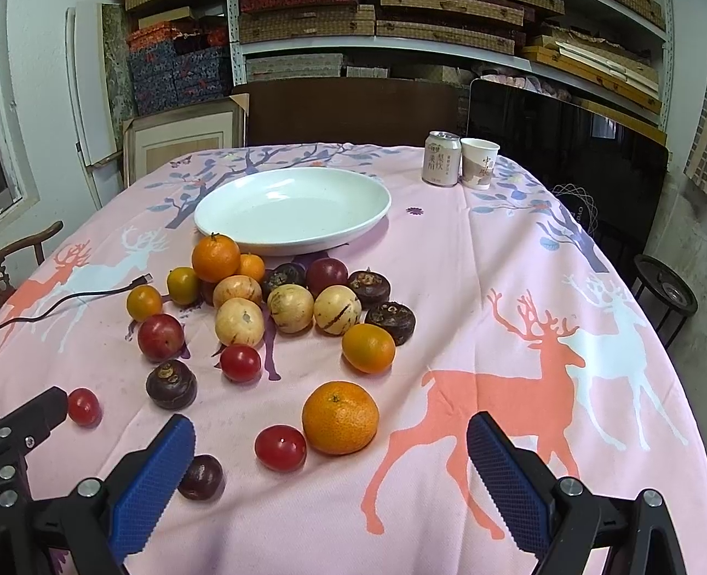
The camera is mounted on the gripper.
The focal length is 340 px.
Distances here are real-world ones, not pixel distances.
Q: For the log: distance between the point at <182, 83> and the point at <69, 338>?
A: About 58.0 inches, straight-line.
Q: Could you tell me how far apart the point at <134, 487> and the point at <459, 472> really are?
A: My estimate is 7.3 inches.
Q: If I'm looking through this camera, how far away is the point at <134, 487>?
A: Depth: 2.3 inches.
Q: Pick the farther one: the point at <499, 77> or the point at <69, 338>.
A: The point at <499, 77> is further.
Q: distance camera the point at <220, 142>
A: About 48.5 inches.
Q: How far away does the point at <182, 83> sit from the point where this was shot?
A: It's roughly 47.8 inches from the lens.
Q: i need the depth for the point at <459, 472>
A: Maybe 7.2 inches.
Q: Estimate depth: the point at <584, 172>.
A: 41.9 inches from the camera.
